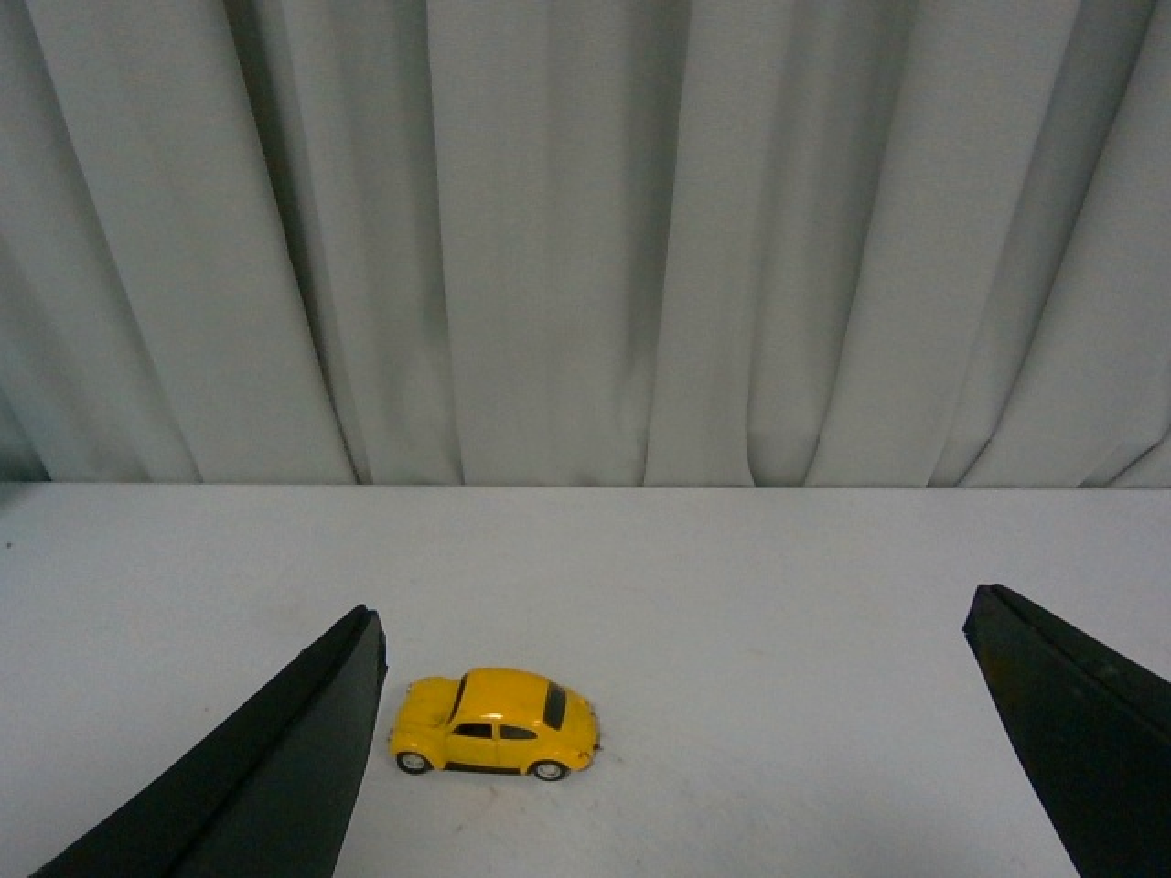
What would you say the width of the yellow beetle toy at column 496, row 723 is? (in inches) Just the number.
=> 2
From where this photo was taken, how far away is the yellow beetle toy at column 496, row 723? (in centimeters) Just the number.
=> 35
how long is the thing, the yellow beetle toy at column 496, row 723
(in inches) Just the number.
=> 4
